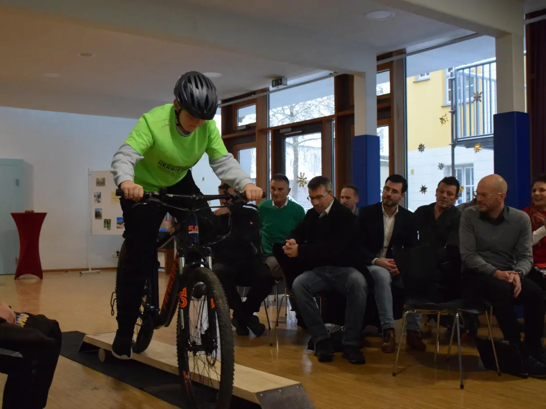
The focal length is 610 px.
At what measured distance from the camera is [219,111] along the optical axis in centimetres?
1093

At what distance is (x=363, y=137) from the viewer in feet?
23.6

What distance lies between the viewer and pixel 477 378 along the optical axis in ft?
11.1

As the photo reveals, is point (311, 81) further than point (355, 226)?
Yes

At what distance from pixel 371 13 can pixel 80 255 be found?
24.3 ft

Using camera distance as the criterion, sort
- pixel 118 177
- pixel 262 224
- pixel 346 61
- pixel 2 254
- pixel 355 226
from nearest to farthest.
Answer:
1. pixel 118 177
2. pixel 355 226
3. pixel 262 224
4. pixel 346 61
5. pixel 2 254

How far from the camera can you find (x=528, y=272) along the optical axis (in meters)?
3.64

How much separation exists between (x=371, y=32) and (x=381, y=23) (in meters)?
0.26

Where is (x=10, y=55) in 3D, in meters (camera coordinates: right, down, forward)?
(-3.18, -1.81, 7.27)

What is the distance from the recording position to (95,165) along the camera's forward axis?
11.4 m

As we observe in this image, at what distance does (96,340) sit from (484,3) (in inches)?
173

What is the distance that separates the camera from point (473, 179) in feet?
22.3

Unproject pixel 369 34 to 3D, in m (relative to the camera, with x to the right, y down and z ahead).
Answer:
(1.09, -1.92, 6.89)

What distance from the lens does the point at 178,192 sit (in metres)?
3.03

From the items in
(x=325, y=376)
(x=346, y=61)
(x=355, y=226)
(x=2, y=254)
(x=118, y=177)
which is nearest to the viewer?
(x=118, y=177)

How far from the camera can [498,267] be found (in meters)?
3.71

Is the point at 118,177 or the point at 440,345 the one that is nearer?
the point at 118,177

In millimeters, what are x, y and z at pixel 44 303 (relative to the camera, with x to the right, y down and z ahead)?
(-2446, 1063, 6450)

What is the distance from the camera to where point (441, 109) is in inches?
283

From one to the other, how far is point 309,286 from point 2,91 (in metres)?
6.95

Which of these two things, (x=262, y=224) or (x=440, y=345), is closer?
(x=440, y=345)

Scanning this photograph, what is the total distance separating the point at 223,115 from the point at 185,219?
8.09 m

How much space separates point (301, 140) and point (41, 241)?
5.15 m
